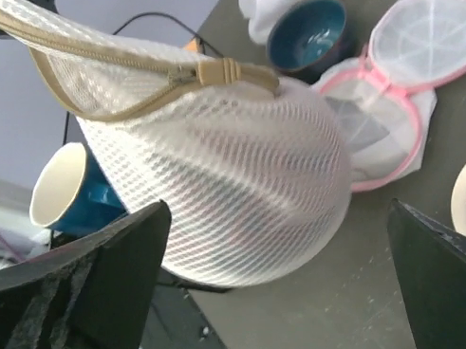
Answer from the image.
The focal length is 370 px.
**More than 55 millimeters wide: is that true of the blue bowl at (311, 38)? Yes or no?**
Yes

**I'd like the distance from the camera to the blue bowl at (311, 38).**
Roughly 617 millimeters from the viewpoint.

